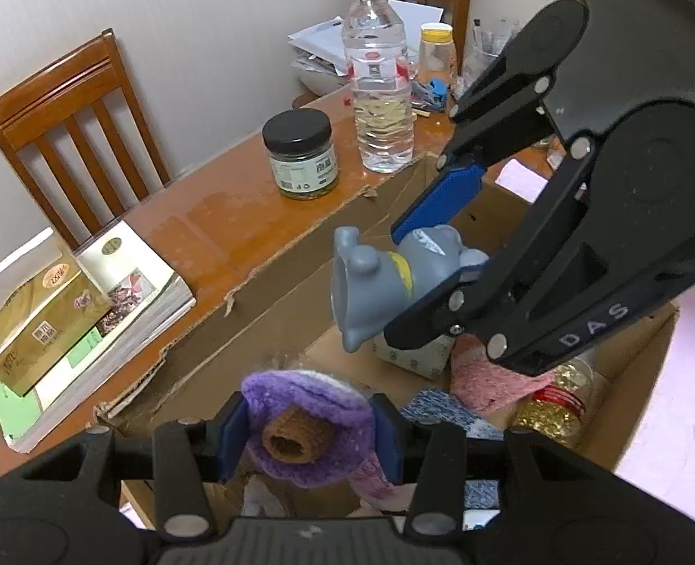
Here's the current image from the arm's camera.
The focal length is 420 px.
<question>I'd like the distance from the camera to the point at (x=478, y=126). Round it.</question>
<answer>About 15 centimeters</answer>
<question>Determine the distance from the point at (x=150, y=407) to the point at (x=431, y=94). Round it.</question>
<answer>About 52 centimeters</answer>
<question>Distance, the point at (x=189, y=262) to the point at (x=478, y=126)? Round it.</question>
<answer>About 33 centimeters</answer>
